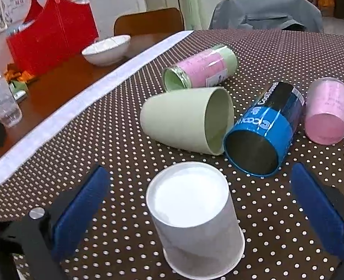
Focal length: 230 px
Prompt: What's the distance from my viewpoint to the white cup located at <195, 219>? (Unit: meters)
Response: 0.125m.

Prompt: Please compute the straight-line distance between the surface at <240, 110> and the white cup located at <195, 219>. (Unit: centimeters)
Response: 24.4cm.

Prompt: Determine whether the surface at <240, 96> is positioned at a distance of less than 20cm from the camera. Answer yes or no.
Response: No.

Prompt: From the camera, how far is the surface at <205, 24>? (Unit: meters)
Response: 2.210m.

